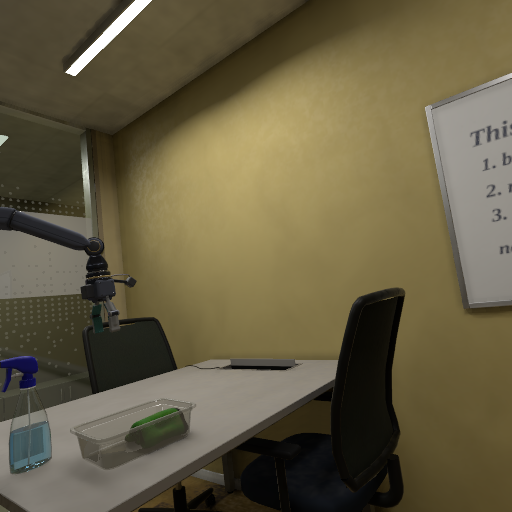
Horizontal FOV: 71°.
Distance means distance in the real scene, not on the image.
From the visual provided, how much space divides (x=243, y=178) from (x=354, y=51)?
2.821 ft

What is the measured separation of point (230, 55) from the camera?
7.253 ft

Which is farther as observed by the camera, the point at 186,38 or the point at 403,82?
the point at 186,38

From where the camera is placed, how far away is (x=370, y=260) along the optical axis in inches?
65.13

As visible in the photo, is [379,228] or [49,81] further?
[49,81]

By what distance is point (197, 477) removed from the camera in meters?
2.309

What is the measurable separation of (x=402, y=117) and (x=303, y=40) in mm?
732

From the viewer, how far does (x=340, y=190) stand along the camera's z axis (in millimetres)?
1751

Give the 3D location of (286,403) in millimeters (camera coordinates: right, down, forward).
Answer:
(97, 471, 1144)

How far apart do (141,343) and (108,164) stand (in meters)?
1.643

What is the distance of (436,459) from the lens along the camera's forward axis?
1.472 metres

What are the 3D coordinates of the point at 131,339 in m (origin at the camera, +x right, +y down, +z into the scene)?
(-0.697, 0.468, 2.006)

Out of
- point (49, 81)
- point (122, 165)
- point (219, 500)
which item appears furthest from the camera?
point (122, 165)

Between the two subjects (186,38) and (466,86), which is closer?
(466,86)

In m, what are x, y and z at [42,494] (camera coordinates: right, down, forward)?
(-0.439, 0.490, 0.736)

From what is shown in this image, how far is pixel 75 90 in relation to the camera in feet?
7.786

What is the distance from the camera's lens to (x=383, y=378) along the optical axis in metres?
1.379

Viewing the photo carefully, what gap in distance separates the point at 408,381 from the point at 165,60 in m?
2.218

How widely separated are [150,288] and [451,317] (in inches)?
78.26

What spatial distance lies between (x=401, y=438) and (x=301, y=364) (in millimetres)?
523

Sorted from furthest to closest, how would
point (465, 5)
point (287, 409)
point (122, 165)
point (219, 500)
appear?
point (122, 165) → point (219, 500) → point (465, 5) → point (287, 409)

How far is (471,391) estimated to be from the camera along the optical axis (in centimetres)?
140.1

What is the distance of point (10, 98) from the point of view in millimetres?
2371
